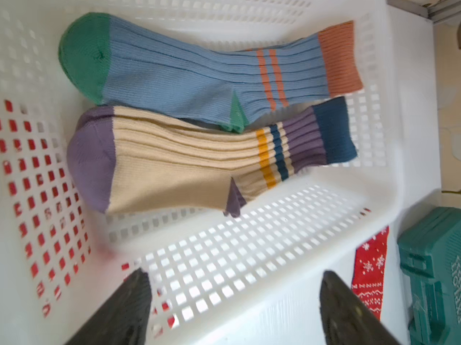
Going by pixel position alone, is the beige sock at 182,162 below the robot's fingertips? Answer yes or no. no
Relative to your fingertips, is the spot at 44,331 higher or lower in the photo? lower
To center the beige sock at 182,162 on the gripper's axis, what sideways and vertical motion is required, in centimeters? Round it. left: 5 centimeters, then down: 3 centimeters
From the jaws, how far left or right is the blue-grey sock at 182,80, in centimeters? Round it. left: 5 centimeters
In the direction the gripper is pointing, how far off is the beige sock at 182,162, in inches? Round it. 5 inches
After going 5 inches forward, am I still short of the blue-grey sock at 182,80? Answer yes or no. yes
